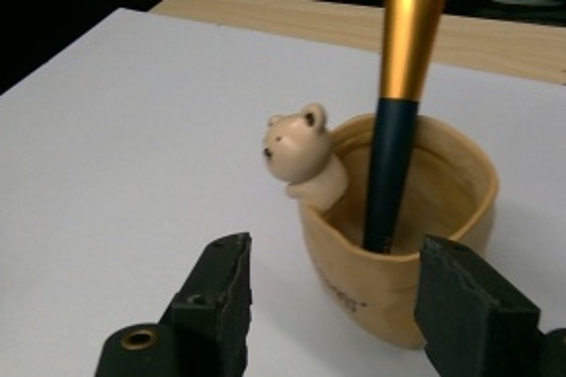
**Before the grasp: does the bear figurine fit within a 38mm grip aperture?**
Yes.

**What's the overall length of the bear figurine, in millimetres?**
Best guess, 37mm.

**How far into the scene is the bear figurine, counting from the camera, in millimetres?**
I'd estimate 153mm.

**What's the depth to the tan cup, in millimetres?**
Looks like 181mm.

